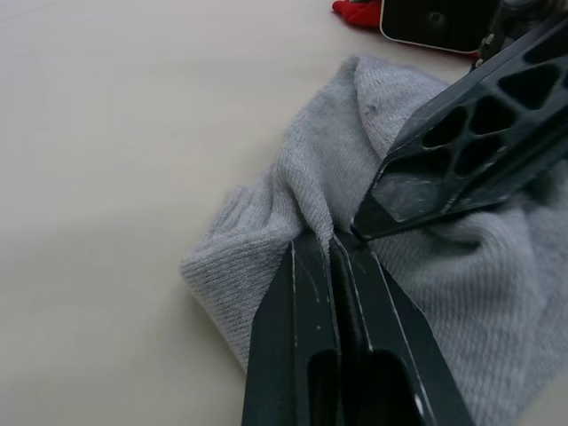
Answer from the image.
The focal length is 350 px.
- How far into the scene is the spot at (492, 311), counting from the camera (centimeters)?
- I'd say 7 cm.
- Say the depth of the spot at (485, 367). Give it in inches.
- Depth: 3 in.
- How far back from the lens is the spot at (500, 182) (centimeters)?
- The spot at (500, 182) sits about 7 cm away.
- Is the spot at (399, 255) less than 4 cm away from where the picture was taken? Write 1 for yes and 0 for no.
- 0
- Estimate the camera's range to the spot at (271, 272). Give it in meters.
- The depth is 0.08 m.
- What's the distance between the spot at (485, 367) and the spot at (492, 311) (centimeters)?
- ~1 cm
